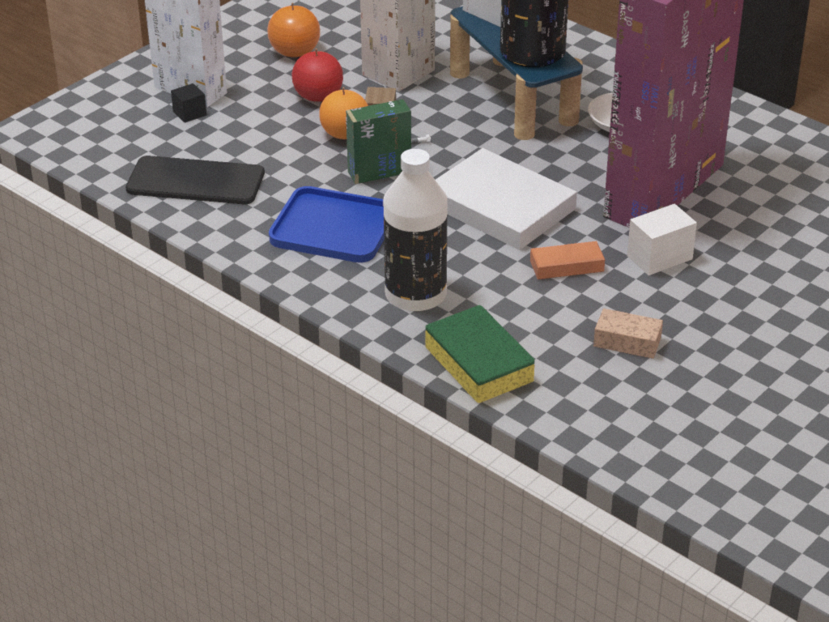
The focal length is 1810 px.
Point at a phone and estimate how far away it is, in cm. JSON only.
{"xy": [195, 180], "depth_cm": 218.3}
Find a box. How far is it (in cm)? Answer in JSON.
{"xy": [628, 333], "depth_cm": 192.6}
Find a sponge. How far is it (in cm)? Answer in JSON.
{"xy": [479, 353], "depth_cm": 189.3}
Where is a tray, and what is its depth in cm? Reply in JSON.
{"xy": [330, 224], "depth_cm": 212.0}
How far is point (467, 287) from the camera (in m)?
2.030
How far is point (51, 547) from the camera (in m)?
1.853
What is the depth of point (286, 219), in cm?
212.8
